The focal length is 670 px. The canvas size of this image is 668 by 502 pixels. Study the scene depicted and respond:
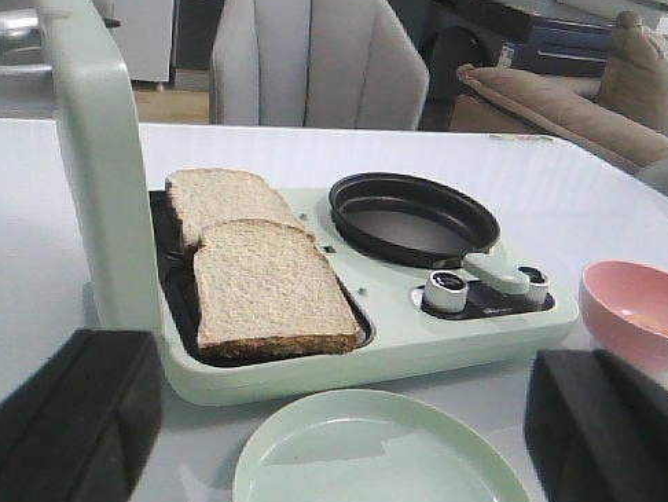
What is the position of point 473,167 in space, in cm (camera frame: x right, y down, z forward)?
(20.8, -12.5, 99.6)

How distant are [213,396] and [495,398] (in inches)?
9.18

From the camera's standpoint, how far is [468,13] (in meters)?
2.32

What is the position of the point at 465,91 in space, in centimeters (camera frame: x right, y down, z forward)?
(39.5, -48.0, 200.7)

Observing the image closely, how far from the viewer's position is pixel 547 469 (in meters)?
0.10

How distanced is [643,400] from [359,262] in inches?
19.10

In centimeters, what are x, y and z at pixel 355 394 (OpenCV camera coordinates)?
(1.5, 10.1, 48.0)

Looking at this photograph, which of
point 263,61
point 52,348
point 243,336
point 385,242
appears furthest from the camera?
point 263,61

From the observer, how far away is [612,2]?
93.97 inches

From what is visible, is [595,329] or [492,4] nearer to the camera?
[595,329]

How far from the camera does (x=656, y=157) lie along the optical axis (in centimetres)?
152.8

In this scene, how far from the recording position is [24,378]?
0.47 metres

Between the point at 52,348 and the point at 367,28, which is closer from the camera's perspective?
the point at 52,348

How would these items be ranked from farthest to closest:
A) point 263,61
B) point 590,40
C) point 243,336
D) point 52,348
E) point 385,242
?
point 590,40 → point 263,61 → point 385,242 → point 52,348 → point 243,336

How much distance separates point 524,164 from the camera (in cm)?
105.2

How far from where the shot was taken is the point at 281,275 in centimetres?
49.6

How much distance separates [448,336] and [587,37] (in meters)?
1.99

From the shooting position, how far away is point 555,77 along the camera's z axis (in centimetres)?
214.6

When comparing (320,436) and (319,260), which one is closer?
(320,436)

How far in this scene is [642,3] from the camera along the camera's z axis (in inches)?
89.46

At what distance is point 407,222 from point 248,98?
820 mm

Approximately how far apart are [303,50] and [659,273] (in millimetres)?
1001

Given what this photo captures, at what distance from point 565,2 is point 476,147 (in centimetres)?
185.3
